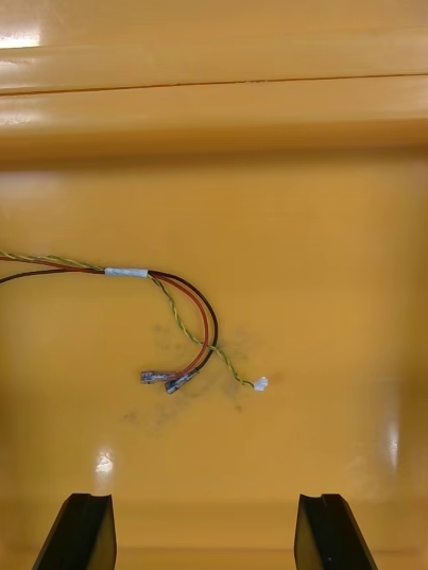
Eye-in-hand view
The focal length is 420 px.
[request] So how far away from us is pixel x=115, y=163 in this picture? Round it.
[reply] 22 cm
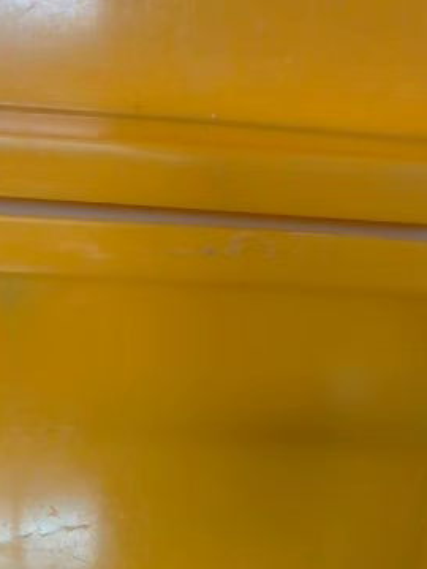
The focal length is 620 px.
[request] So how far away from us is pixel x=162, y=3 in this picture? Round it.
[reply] 20 cm
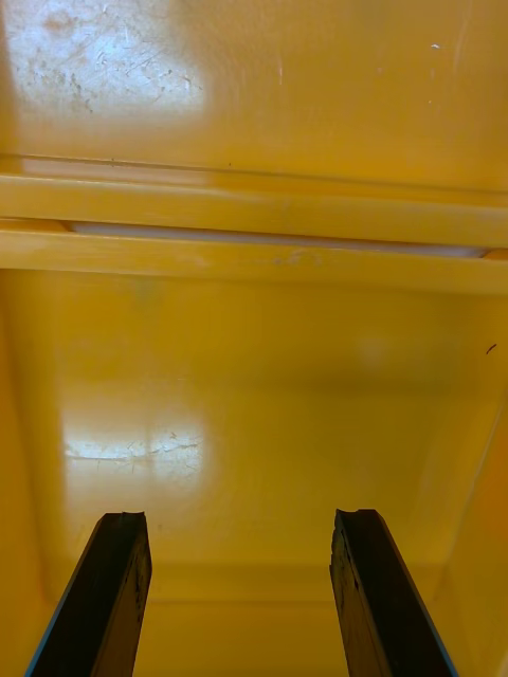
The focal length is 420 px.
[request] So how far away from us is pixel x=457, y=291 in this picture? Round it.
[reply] 16 cm
